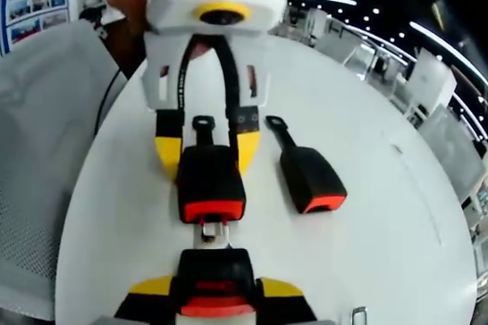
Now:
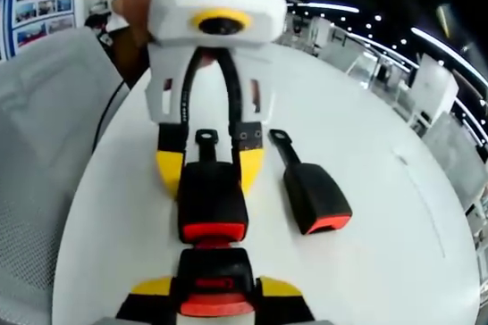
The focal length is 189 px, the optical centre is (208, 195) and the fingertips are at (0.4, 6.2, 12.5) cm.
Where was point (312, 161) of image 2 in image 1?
[307, 145]
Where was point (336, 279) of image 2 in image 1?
[333, 258]
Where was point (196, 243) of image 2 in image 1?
[196, 222]
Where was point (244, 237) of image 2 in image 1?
[242, 216]
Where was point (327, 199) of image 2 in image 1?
[323, 180]
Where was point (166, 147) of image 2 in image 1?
[164, 133]
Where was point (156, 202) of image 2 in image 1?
[155, 187]
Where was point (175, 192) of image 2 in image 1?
[174, 175]
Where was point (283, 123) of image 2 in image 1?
[279, 109]
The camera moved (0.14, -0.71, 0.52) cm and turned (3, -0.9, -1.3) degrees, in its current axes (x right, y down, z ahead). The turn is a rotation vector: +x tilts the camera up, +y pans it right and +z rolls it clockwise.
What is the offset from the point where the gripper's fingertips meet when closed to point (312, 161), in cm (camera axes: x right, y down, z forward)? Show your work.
In image 1: (307, 145)
Lens distortion: too large to triangulate
Estimated depth ~ 21.6 cm
Right of the camera ~ 13.4 cm
Down from the camera ~ -4.5 cm
From the fingertips = (right, down, depth) - fingertips = (13.4, -4.5, 21.6) - (0.4, 6.2, 12.5) = (13.0, -10.7, 9.1) cm
Between the fingers? no
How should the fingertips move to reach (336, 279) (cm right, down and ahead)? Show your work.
In image 1: (333, 258)
Lens distortion: too large to triangulate
Estimated depth ~ 12.8 cm
Right of the camera ~ 11.4 cm
Down from the camera ~ 7.5 cm
From the fingertips = (right, down, depth) - fingertips = (11.4, 7.5, 12.8) - (0.4, 6.2, 12.5) = (11.0, 1.3, 0.3) cm
Between the fingers? no
